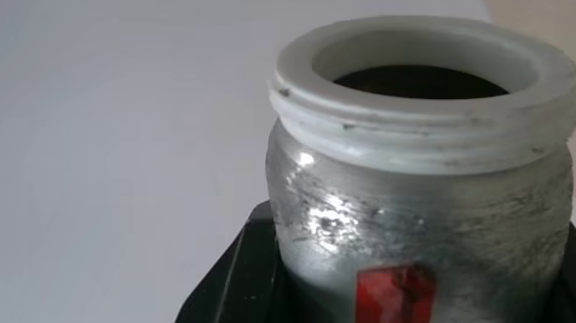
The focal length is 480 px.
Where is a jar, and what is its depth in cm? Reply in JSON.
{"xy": [416, 225], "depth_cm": 5.7}
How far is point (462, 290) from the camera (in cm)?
6.1
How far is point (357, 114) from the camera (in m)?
0.053
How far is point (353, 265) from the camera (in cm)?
6.0
